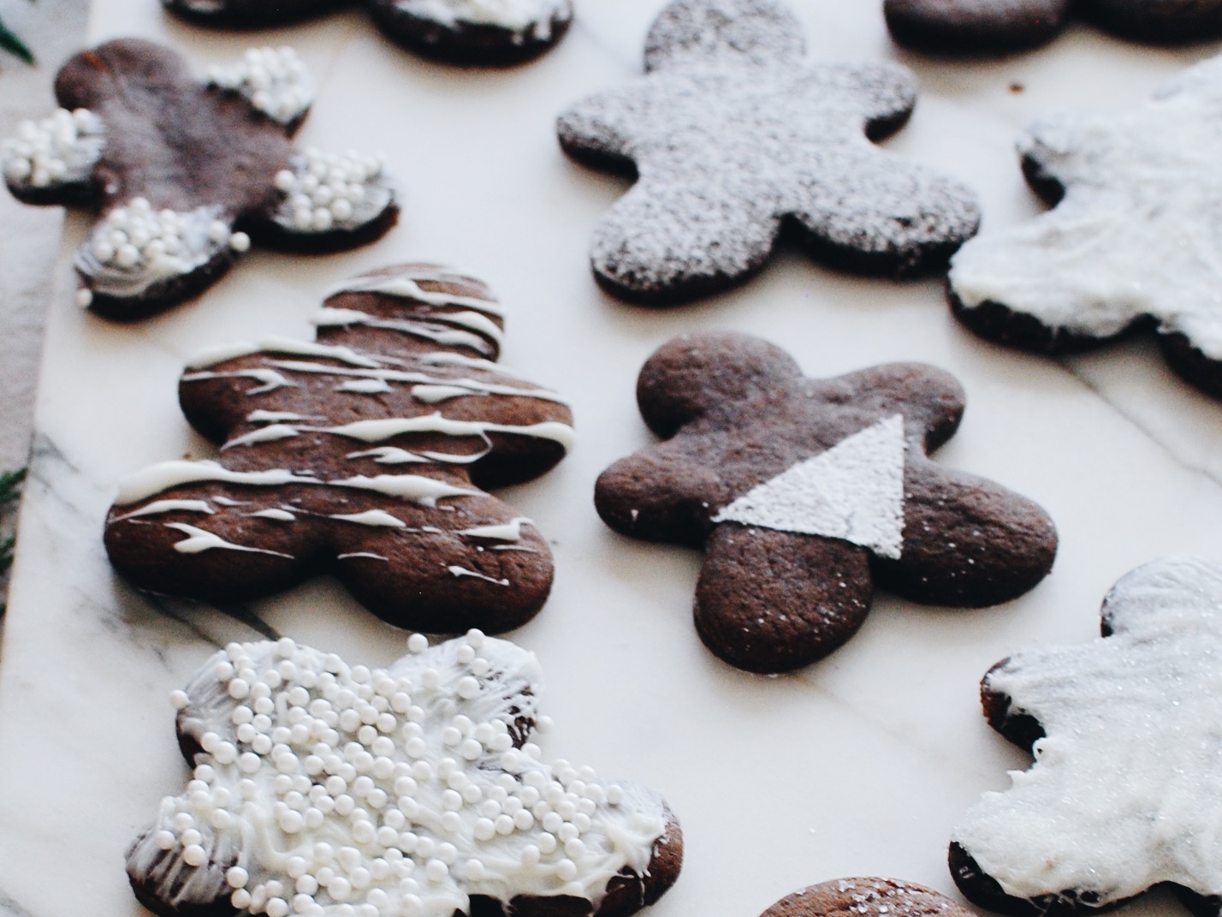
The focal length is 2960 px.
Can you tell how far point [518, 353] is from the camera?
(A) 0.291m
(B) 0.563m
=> (B)
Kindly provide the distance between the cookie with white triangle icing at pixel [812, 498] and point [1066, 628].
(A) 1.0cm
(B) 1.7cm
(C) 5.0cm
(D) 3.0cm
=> (C)
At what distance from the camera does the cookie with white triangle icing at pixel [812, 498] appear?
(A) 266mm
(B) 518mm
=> (B)
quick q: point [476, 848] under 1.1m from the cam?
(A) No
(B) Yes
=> (B)
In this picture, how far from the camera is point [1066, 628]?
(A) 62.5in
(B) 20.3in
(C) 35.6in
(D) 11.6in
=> (B)
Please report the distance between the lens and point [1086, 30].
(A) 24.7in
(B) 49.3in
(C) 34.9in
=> (A)
